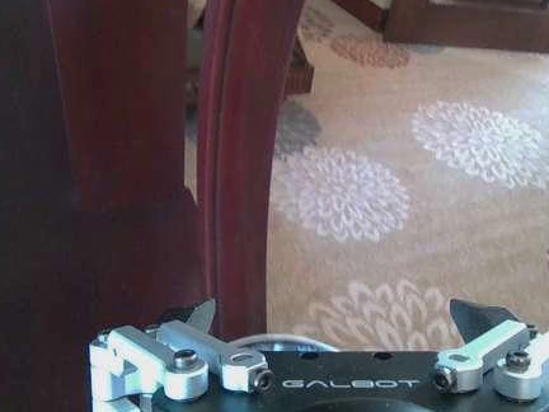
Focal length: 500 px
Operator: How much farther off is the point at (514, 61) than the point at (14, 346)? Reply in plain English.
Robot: About 1.24 m further away.
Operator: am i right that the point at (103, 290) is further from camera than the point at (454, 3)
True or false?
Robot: False
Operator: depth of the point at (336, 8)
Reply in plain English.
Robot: Looks like 2.10 m.
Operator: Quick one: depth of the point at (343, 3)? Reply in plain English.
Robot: Depth: 2.12 m.
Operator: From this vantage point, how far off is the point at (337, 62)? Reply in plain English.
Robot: Estimated at 1.65 m.
